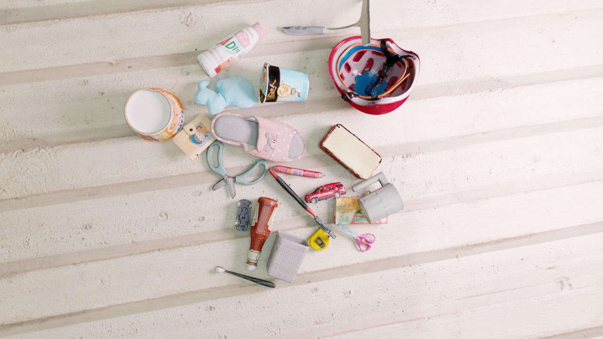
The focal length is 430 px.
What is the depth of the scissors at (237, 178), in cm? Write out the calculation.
Opposite edges: (206, 151), (265, 175)
Actual size parallel to the image plane: about 18.0 cm
Size in pixels = sqrt((265 - 206)^2 + (175 - 151)^2) = 64 px
Depth = focal length * actual size / size in pixels = 430 * 18.0 / 64 = 120.9 cm
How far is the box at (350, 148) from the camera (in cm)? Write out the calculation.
Opposite edges: (326, 132), (374, 171)
Actual size parallel to the image plane: about 17.2 cm
Size in pixels = sqrt((374 - 326)^2 + (171 - 132)^2) = 62 px
Depth = focal length * actual size / size in pixels = 430 * 17.2 / 62 = 119.3 cm
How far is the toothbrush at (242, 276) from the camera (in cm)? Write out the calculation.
Opposite edges: (214, 267), (275, 286)
Actual size parallel to the image plane: about 18.2 cm
Size in pixels = sqrt((275 - 214)^2 + (286 - 267)^2) = 64 px
Depth = focal length * actual size / size in pixels = 430 * 18.2 / 64 = 122.3 cm
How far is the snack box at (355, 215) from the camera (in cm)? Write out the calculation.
Opposite edges: (333, 216), (387, 216)
Actual size parallel to the image plane: about 15.7 cm
Size in pixels = 387 - 333 = 54 px
Depth = focal length * actual size / size in pixels = 430 * 15.7 / 54 = 125.0 cm
